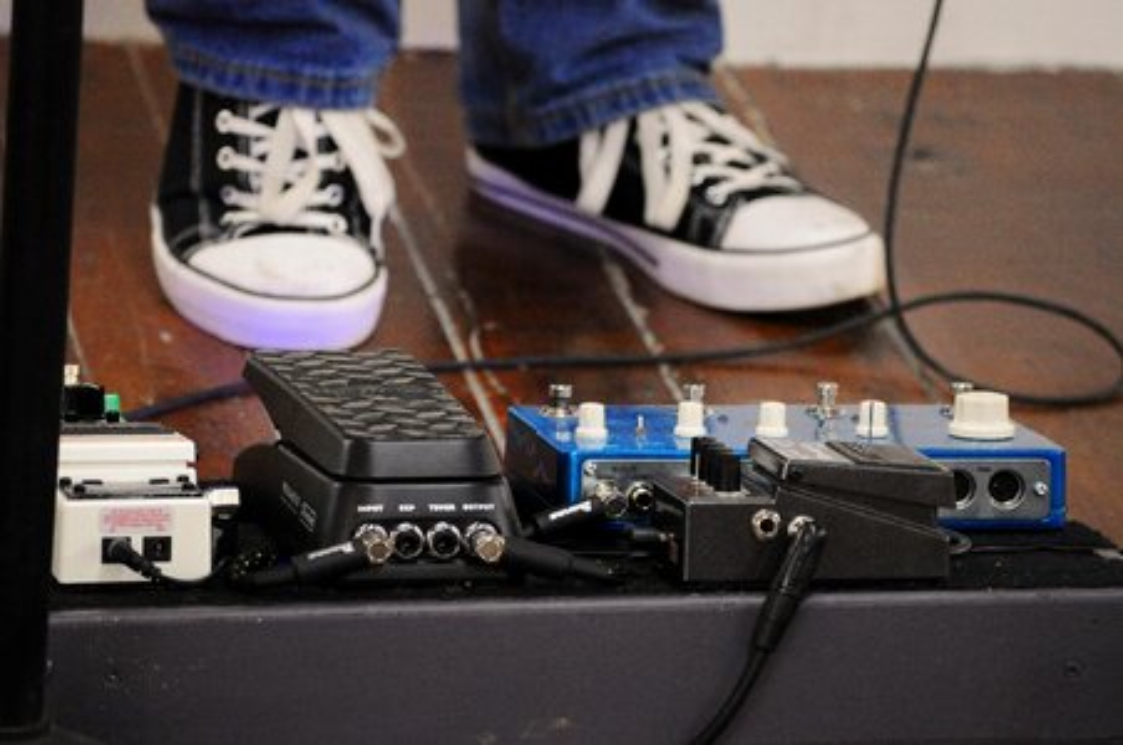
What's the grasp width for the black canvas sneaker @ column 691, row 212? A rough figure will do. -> About 0.1 meters.
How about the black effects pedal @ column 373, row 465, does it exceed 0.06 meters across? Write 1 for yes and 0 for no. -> 1
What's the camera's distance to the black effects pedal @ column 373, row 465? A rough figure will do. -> About 1.5 meters.
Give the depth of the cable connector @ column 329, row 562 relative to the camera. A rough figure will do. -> About 1.5 meters.
